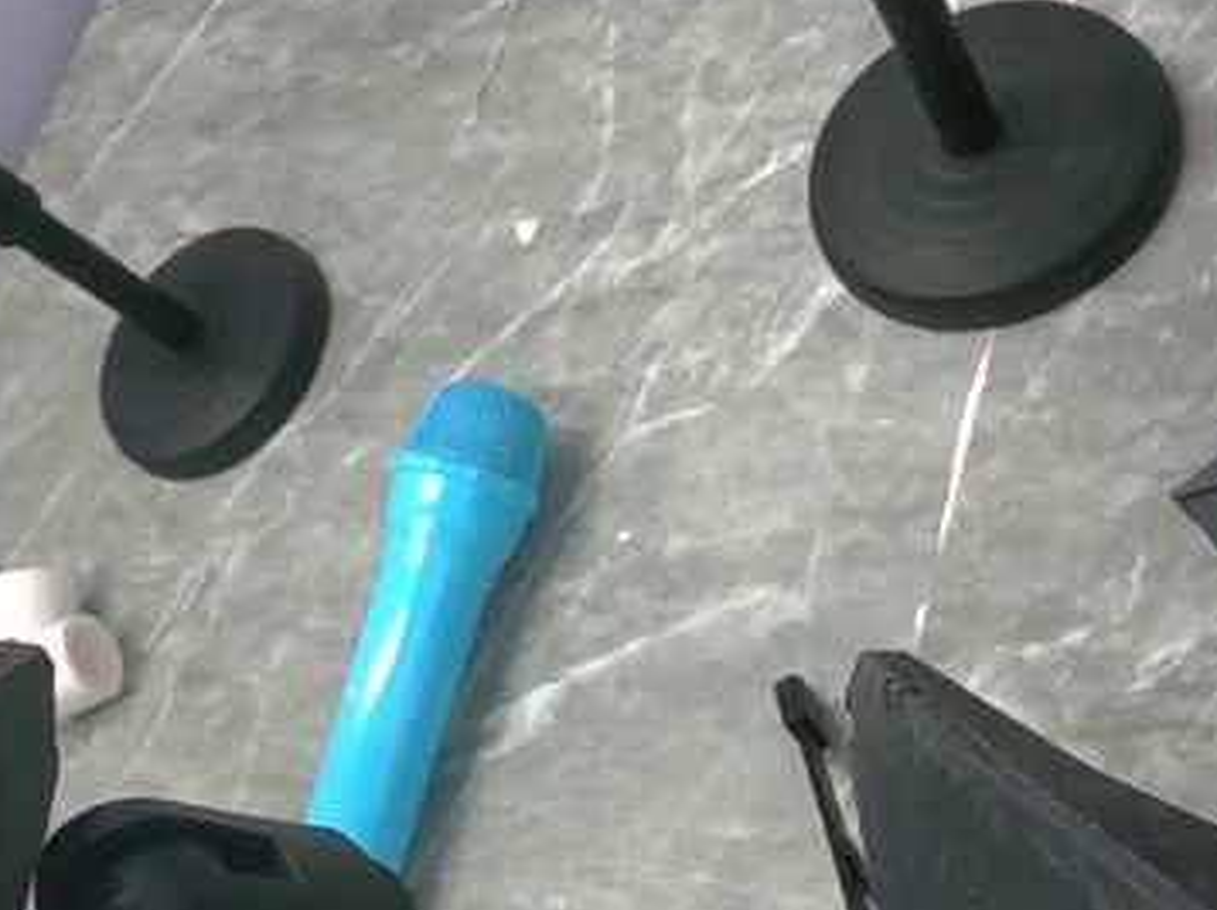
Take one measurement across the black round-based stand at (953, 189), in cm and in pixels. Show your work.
Actual span ~ 10.7 cm
Edge pixels: (826, 259), (1164, 75)
Span in the image = sqrt((1164 - 826)**2 + (259 - 75)**2) = 385 px
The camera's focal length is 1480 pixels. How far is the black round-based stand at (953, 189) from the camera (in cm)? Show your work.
Depth = focal length * actual span / span in the image = 1480 * 10.7 / 385 = 41.1 cm
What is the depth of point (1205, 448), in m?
0.388
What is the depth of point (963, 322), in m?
0.435
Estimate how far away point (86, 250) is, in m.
0.541
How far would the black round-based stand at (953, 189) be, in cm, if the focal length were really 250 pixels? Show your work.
Depth = focal length * actual span / span in the image = 250 * 10.7 / 385 = 6.9 cm
